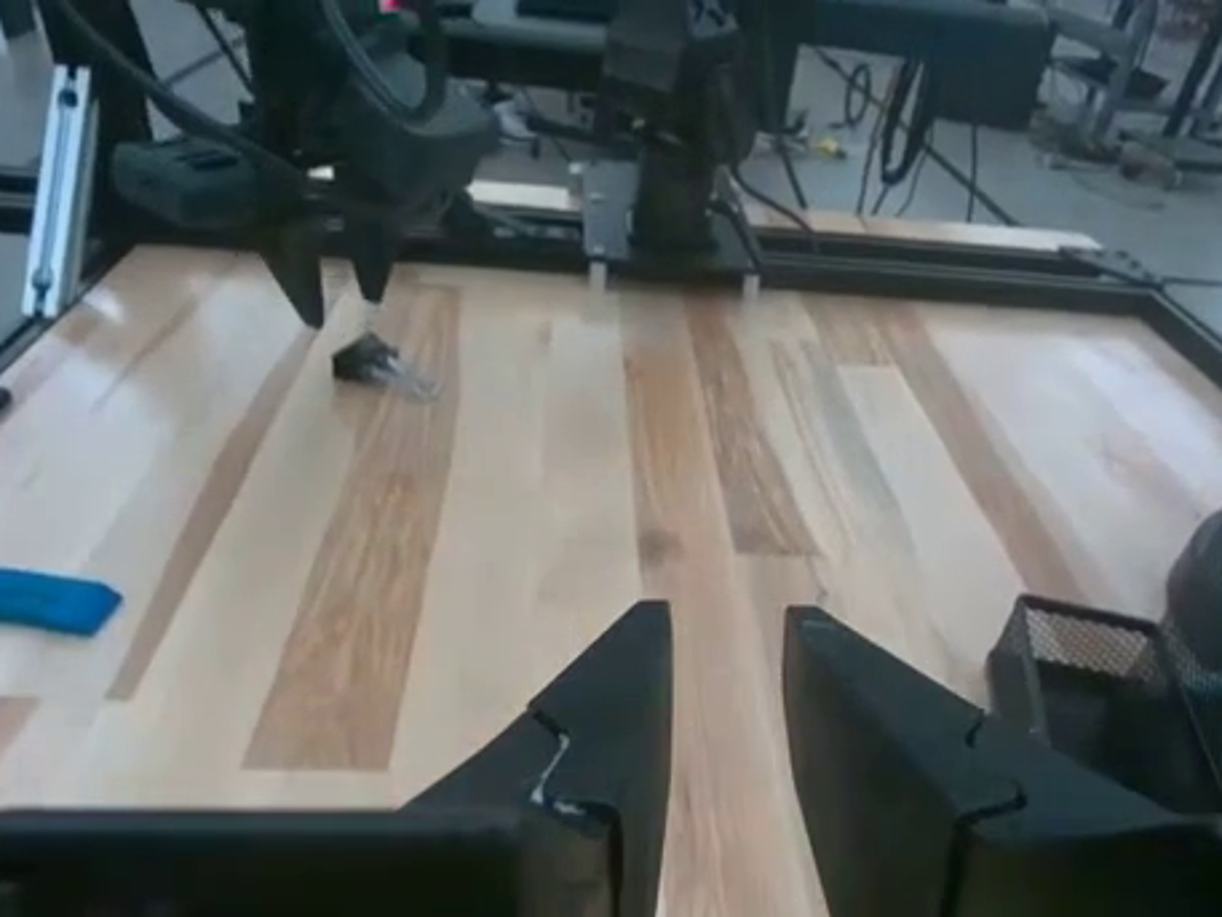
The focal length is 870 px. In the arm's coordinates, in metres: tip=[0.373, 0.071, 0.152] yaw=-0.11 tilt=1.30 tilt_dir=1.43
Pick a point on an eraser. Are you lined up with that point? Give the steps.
Eraser: at (38, 600)
Spot straight below the gripper: below the picture
Error right in the picture ≈ -0.215 m
Error up in the picture ≈ 0.151 m
Picture right, in the arm's axes = (cos(yaw), sin(yaw)) = (cos(-0.11), sin(-0.11)) = (0.994, -0.110)
Picture up, in the arm's axes = (-sin(yaw), cos(yaw)) = (0.110, 0.994)
Move = error right · picture right + error up · picture up = -0.215 · (0.994, -0.110) + 0.151 · (0.110, 0.994) = (-0.197, 0.174) m
Goal = tip + move = (0.373, 0.071) + (-0.197, 0.174) = (0.176, 0.245) m
Distance to move = √((-0.197)² + 0.174²) = 0.263 m
Lined up (within 0.02 m)? 0.263 ≥ 0.02, so no
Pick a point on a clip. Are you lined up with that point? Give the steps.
Clip: at (381, 362)
Spot straight below the gripper: below the picture
Error right in the picture ≈ -0.140 m
Error up in the picture ≈ 0.344 m
Picture right, in the arm's axes = (cos(yaw), sin(yaw)) = (cos(-0.11), sin(-0.11)) = (0.994, -0.110)
Picture up, in the arm's axes = (-sin(yaw), cos(yaw)) = (0.110, 0.994)
Move = error right · picture right + error up · picture up = -0.140 · (0.994, -0.110) + 0.344 · (0.110, 0.994) = (-0.101, 0.357) m
Goal = tip + move = (0.373, 0.071) + (-0.101, 0.357) = (0.272, 0.428) m
Distance to move = √((-0.101)² + 0.357²) = 0.371 m
Lined up (within 0.02 m)? 0.371 ≥ 0.02, so no
